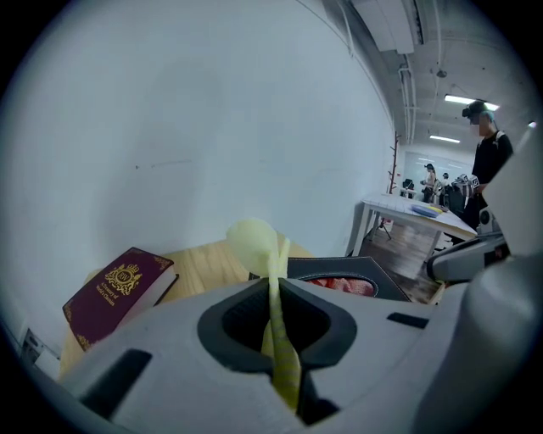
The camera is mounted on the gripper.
Operator: What's the straight distance from point (322, 169) over to point (388, 191), in cm? Round it.
Robot: 201 cm.
Operator: I need to know if point (229, 264) is closer than 60 cm to the camera.
Robot: Yes.
Operator: Camera-to-point (322, 169) range, in cm? Round it.
Robot: 58 cm.
Operator: Can you tell me whether point (158, 264) or point (388, 191) is closer to the camera?
Robot: Point (158, 264).
Operator: Point (302, 214) is how far from point (341, 285), in cm? Round it.
Robot: 45 cm.
Operator: Point (158, 264) is how far from point (229, 264), in cm? Round it.
Robot: 15 cm.
Operator: What depth does the camera see point (341, 285) at, in cm? Round it.
Robot: 14 cm.
